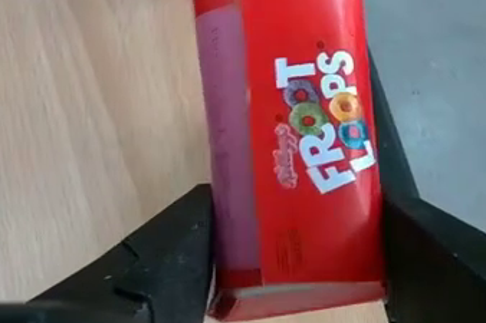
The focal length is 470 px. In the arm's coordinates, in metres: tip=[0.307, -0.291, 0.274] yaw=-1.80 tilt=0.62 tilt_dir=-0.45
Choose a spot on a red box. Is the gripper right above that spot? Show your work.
Red box: pixel (294, 139)
Going straight down, the gripper lands at: (308, 211)
Error right in the picture ≈ -0.008 m
Error up in the picture ≈ 0.012 m
Picture right, in the arm's axes = (cos(yaw), sin(yaw)) = (cos(-1.80), sin(-1.80)) = (-0.227, -0.974)
Picture up, in the arm's axes = (-sin(yaw), cos(yaw)) = (0.974, -0.227)
Move = error right × picture right + error up × picture up = -0.008 × (-0.227, -0.974) + 0.012 × (0.974, -0.227) = (0.014, 0.005) m
Target = tip + move = (0.307, -0.291) + (0.014, 0.005) = (0.321, -0.286) m
Length of the move = √(0.014² + 0.005²) = 0.015 m
Lined up (within 0.02 m)? 0.015 < 0.02, so yes
